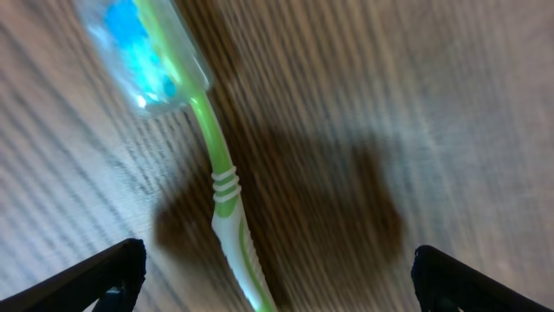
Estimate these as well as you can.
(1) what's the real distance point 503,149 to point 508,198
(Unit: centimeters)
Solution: approx. 2.0 centimeters
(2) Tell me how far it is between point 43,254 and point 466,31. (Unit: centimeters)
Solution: approx. 18.3 centimeters
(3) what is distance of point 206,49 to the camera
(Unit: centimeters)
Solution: approx. 9.8 centimeters
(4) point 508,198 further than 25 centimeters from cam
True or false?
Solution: false
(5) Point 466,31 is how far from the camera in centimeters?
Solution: approx. 9.7 centimeters
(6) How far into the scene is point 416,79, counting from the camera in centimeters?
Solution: approx. 10.1 centimeters
